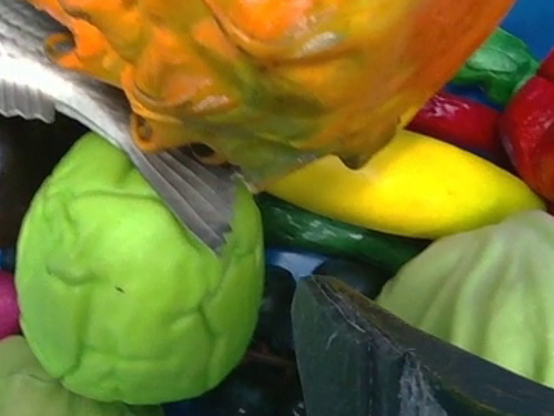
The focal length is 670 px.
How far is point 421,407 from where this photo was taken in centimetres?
8.6

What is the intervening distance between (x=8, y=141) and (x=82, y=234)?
0.213ft

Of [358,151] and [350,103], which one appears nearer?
[350,103]

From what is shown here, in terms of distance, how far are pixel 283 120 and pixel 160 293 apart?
0.180 feet

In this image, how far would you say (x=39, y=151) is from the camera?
0.20 meters

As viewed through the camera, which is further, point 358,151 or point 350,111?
point 358,151

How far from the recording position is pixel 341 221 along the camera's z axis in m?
0.20

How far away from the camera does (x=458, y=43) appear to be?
0.13m

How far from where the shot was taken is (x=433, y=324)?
0.532 feet

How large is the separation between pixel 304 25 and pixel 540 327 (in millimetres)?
87

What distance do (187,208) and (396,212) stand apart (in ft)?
0.24

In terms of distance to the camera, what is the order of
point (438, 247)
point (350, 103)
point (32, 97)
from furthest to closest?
point (438, 247) → point (32, 97) → point (350, 103)

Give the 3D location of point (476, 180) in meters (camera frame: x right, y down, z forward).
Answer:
(0.054, -0.008, 0.195)

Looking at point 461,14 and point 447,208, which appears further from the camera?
point 447,208

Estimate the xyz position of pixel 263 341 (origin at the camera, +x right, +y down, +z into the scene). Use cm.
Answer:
(-0.5, 4.2, 21.4)

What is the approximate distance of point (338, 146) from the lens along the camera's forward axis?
127 millimetres

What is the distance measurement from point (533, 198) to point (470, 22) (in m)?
0.09

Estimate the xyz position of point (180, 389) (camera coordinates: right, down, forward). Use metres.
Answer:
(-0.024, 0.045, 0.163)

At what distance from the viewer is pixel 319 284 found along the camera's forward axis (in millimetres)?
137

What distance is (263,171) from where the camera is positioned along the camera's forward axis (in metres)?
0.13

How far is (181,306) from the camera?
5.89 inches

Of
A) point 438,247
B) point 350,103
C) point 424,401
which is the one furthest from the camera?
point 438,247

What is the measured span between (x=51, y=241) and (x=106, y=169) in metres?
0.02
